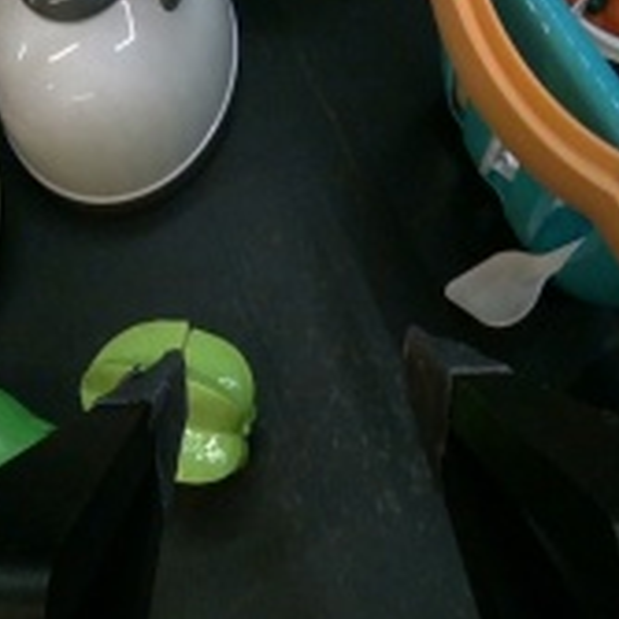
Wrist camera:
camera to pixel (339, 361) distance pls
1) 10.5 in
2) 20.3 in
1)
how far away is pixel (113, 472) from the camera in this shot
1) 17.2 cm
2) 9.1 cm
2)
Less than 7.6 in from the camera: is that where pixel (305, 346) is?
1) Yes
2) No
2)
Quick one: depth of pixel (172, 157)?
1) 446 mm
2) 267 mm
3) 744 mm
2)
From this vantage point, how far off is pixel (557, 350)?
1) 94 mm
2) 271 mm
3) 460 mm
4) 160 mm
2)
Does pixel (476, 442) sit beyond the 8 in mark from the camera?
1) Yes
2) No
2)
